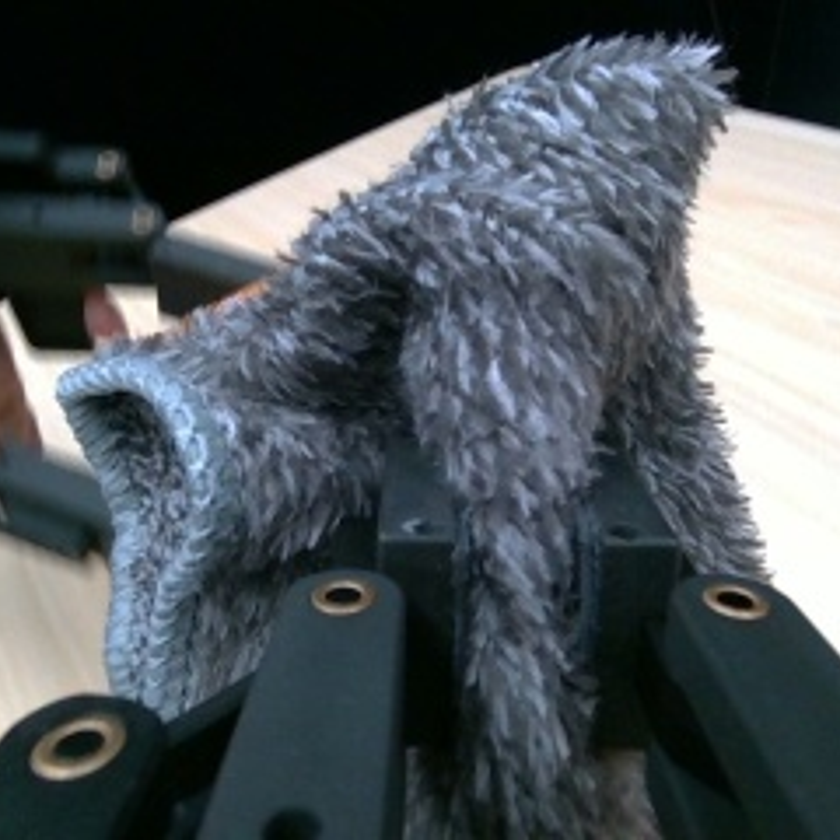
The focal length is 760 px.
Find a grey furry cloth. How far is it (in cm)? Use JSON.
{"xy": [474, 316], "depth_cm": 8.1}
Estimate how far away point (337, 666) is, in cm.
6.0
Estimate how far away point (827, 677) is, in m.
0.059
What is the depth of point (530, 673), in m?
0.074
